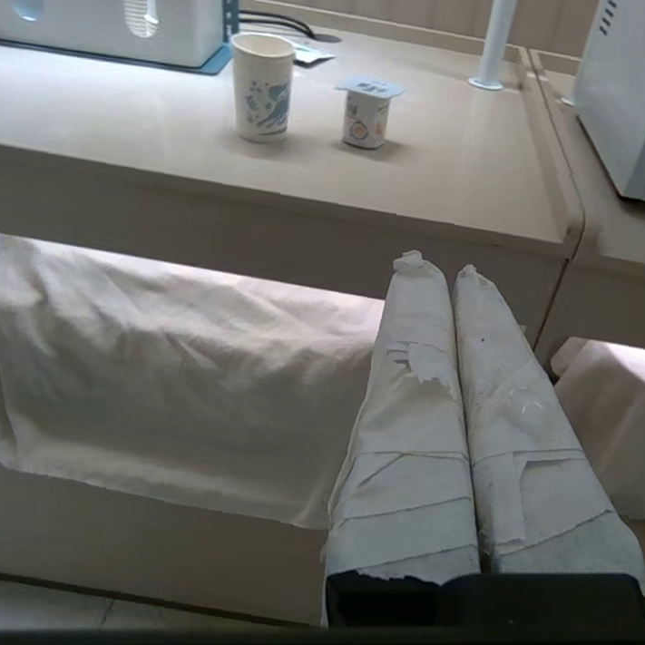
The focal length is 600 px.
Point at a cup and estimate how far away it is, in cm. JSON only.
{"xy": [261, 51], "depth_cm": 60.1}
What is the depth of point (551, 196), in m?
0.617
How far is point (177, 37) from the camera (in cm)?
75.6
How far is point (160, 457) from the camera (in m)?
0.878
